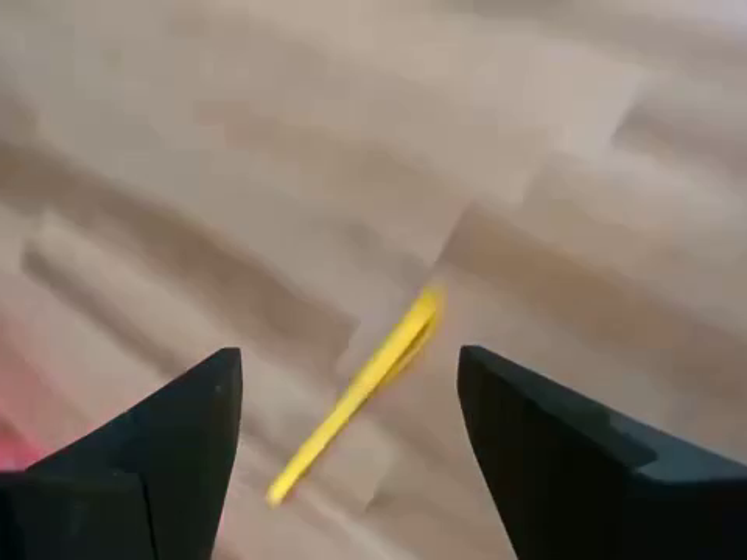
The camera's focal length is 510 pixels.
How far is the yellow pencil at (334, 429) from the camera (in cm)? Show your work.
True span: about 14.1 cm
Opposite edges: (274, 505), (441, 295)
Apparent span = sqrt((441 - 274)^2 + (505 - 295)^2) = 268 px
Depth = focal length * true span / apparent span = 510 * 14.1 / 268 = 26.8 cm
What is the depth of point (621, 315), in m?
0.23
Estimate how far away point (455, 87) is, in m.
0.27
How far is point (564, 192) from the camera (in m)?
0.24
